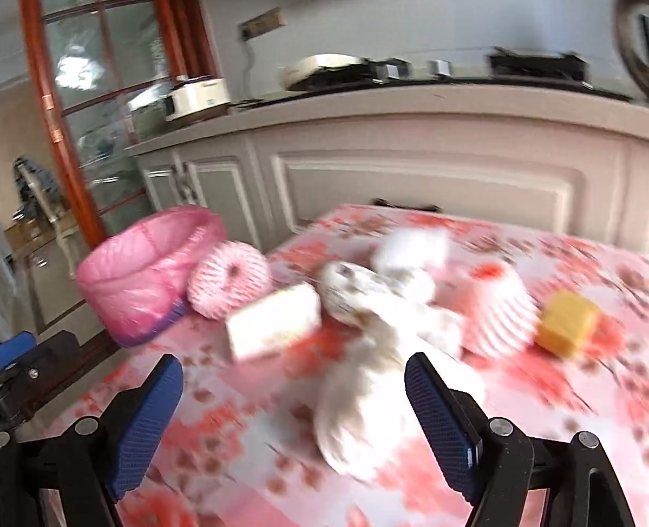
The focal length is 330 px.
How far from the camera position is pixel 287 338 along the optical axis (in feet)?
1.023

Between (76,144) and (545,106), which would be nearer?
(545,106)

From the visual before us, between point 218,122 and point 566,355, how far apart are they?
2.636 ft

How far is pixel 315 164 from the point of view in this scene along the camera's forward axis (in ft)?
2.170

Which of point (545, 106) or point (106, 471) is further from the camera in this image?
point (545, 106)

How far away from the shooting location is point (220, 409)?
261 mm

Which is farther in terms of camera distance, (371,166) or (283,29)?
(283,29)

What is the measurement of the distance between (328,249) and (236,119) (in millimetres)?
422

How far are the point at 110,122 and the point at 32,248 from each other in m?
3.966

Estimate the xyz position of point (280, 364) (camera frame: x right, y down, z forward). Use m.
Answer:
(-0.040, 0.094, 0.299)

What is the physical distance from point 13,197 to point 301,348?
6126 millimetres

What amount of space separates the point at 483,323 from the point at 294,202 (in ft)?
1.918

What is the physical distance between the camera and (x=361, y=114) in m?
0.515

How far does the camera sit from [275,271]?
1.476ft

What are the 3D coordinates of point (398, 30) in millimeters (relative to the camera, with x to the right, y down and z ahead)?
(259, -758, 879)

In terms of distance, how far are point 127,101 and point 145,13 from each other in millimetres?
508

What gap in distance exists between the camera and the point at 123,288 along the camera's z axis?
1.157 ft

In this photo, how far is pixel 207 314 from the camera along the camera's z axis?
362 mm

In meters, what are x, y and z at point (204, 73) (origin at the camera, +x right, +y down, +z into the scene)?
(-0.583, -0.974, 1.416)

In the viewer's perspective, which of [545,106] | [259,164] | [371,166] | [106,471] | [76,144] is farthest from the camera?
[76,144]

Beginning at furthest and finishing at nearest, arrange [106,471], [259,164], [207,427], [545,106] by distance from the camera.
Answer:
[259,164] > [545,106] > [207,427] > [106,471]

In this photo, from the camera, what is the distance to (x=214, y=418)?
25.4 centimetres

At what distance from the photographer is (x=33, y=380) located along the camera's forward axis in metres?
0.113
